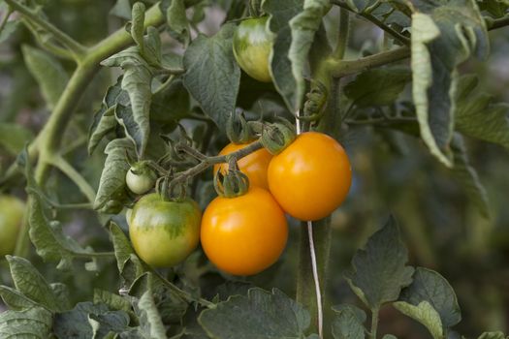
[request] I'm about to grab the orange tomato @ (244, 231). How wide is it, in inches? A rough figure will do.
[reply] Approximately 2 inches
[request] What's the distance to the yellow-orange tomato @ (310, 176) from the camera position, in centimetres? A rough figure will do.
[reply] Approximately 59 centimetres
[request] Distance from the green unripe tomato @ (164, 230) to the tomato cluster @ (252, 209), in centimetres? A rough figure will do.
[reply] Approximately 5 centimetres
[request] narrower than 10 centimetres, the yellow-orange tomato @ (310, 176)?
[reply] Yes
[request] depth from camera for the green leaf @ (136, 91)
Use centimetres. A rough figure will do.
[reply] Approximately 59 centimetres
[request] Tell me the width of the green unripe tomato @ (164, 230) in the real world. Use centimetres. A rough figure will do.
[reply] Approximately 4 centimetres
